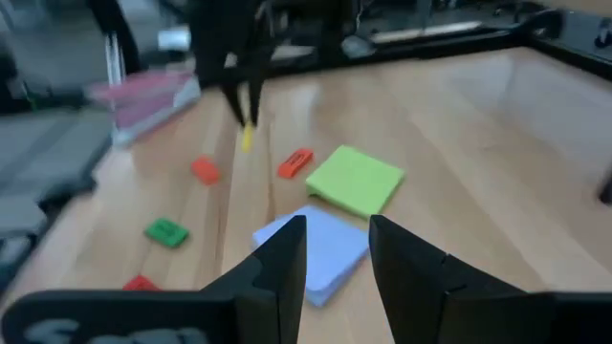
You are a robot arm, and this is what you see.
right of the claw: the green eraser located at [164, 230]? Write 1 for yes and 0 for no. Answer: 0
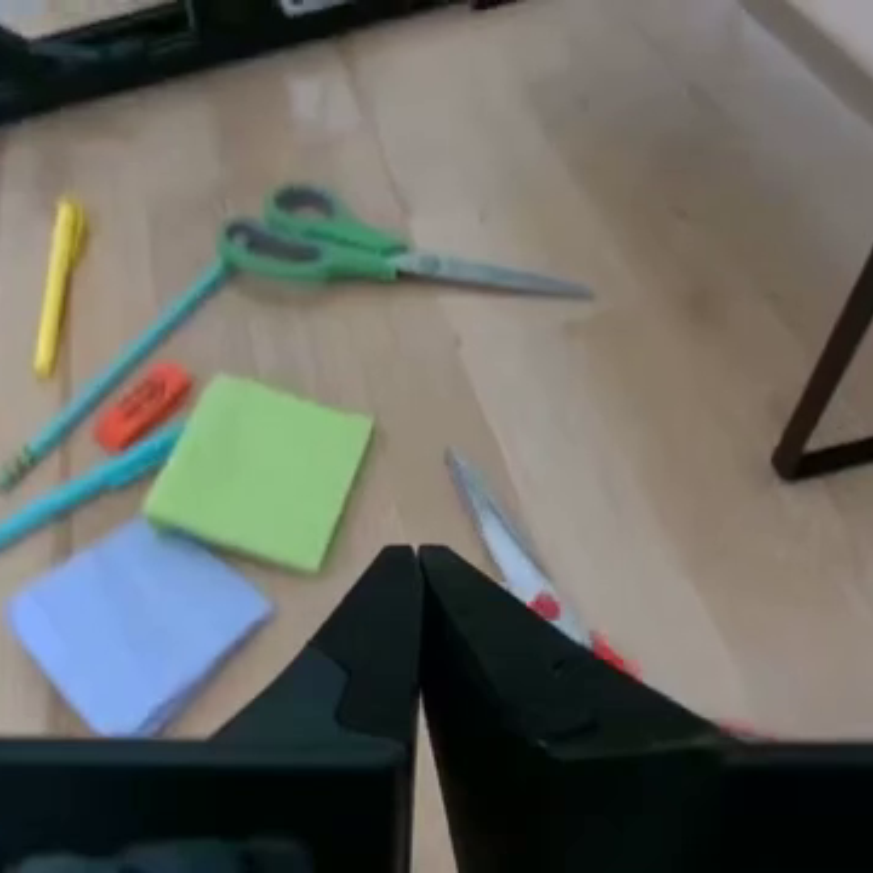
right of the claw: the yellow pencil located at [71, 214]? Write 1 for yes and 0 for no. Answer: 0
